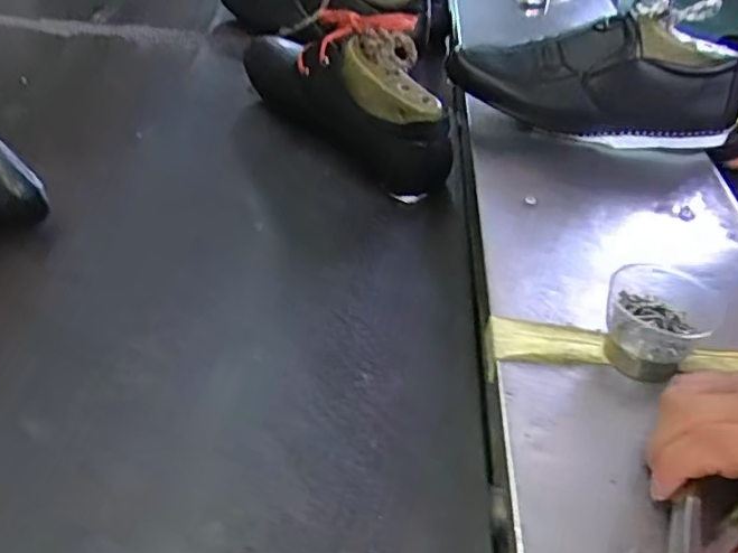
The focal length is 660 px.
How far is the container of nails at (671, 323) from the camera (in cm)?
41.2
